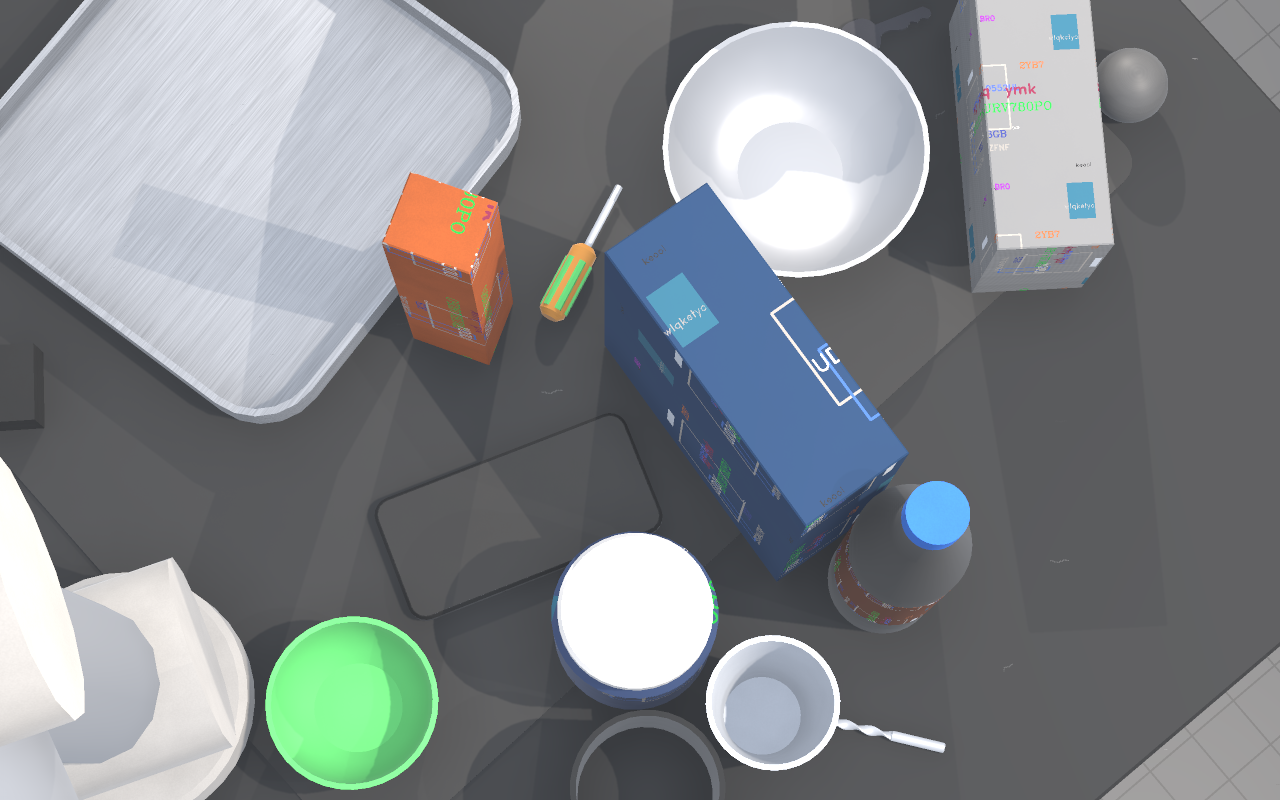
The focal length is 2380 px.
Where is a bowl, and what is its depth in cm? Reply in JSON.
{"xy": [801, 144], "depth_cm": 137.4}
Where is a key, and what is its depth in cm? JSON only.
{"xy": [890, 25], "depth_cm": 139.1}
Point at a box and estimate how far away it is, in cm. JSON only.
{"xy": [1030, 143], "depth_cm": 128.4}
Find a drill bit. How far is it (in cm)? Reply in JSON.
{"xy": [894, 736], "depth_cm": 130.4}
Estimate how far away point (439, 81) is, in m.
1.38
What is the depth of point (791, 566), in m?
1.29
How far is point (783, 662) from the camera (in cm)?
127.0
